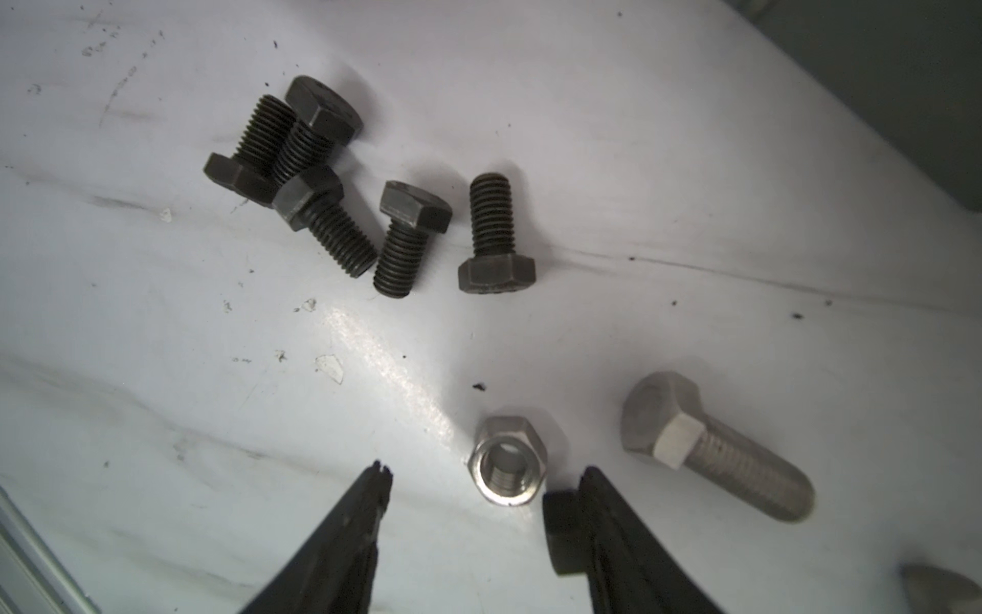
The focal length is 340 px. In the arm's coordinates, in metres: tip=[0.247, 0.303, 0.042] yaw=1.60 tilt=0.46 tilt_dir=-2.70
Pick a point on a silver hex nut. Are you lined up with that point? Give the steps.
Silver hex nut: at (508, 459)
Spot straight below the gripper: (486, 452)
Offset right in the image ~ 0.007 m
Offset up in the image ~ -0.006 m
Image right, in the arm's axes = (cos(yaw), sin(yaw)) = (cos(1.60), sin(1.60)) = (-0.029, 1.000)
Image up, in the arm's axes = (-sin(yaw), cos(yaw)) = (-1.000, -0.029)
Move = offset right * image right + offset up * image up = 0.007 * (-0.029, 1.000) + (-0.006) * (-1.000, -0.029) = (0.006, 0.007) m
Target = tip + move = (0.247, 0.303) + (0.006, 0.007) = (0.253, 0.310) m
Distance to move = sqrt(0.006**2 + 0.007**2) = 0.009 m
Lined up (within 0.02 m)? 0.009 < 0.02, so yes
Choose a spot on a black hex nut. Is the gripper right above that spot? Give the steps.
Black hex nut: at (563, 531)
Spot straight below the gripper: (486, 452)
Offset right in the image ~ 0.024 m
Offset up in the image ~ -0.018 m
Image right, in the arm's axes = (cos(yaw), sin(yaw)) = (cos(1.60), sin(1.60)) = (-0.029, 1.000)
Image up, in the arm's axes = (-sin(yaw), cos(yaw)) = (-1.000, -0.029)
Move = offset right * image right + offset up * image up = 0.024 * (-0.029, 1.000) + (-0.018) * (-1.000, -0.029) = (0.017, 0.025) m
Target = tip + move = (0.247, 0.303) + (0.017, 0.025) = (0.264, 0.328) m
Distance to move = sqrt(0.017**2 + 0.025**2) = 0.030 m
Lined up (within 0.02 m)? 0.030 >= 0.02, so no
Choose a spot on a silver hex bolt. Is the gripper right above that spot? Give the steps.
Silver hex bolt: at (712, 452)
Spot straight below the gripper: (486, 452)
Offset right in the image ~ 0.064 m
Offset up in the image ~ 0.008 m
Image right, in the arm's axes = (cos(yaw), sin(yaw)) = (cos(1.60), sin(1.60)) = (-0.029, 1.000)
Image up, in the arm's axes = (-sin(yaw), cos(yaw)) = (-1.000, -0.029)
Move = offset right * image right + offset up * image up = 0.064 * (-0.029, 1.000) + 0.008 * (-1.000, -0.029) = (-0.010, 0.064) m
Target = tip + move = (0.247, 0.303) + (-0.010, 0.064) = (0.237, 0.367) m
Distance to move = sqrt((-0.010)**2 + 0.064**2) = 0.065 m
Lined up (within 0.02 m)? 0.065 >= 0.02, so no
